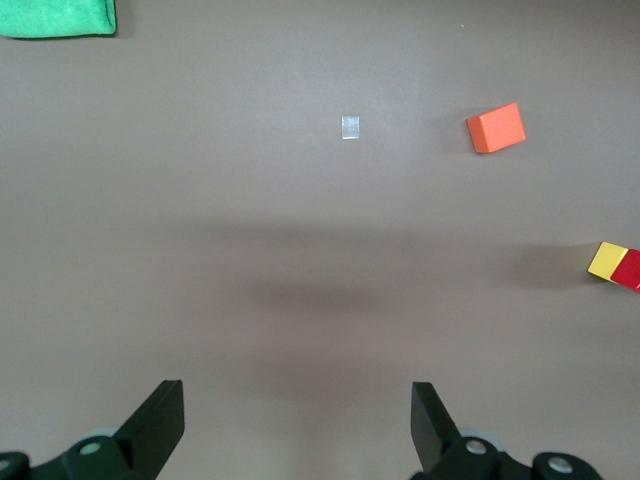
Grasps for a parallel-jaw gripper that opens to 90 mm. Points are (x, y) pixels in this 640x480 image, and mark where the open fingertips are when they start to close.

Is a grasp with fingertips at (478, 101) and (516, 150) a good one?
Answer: Yes

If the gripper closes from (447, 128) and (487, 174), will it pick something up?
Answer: No

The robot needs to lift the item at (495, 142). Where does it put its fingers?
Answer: [[486, 104], [498, 152]]

